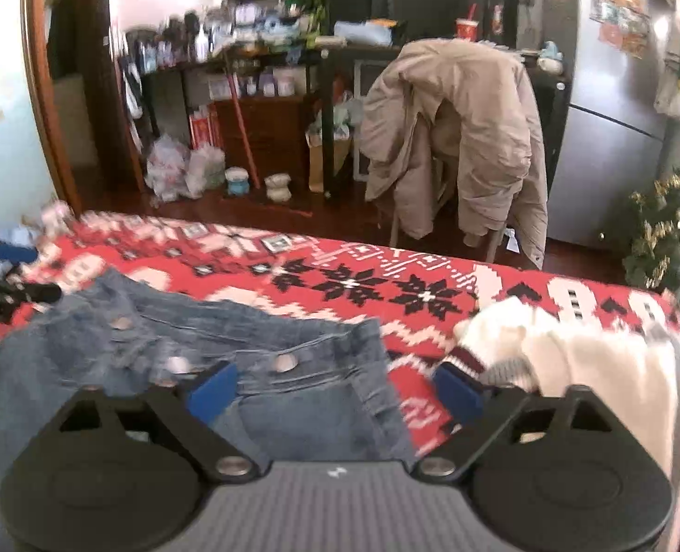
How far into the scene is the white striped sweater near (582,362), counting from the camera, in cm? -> 18.8 cm
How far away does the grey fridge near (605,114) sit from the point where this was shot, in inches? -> 36.5 in
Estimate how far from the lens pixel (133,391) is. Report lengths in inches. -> 9.3 in
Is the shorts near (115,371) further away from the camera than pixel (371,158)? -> No
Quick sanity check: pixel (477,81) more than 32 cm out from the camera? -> Yes
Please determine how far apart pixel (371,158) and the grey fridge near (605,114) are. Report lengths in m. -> 0.971 m
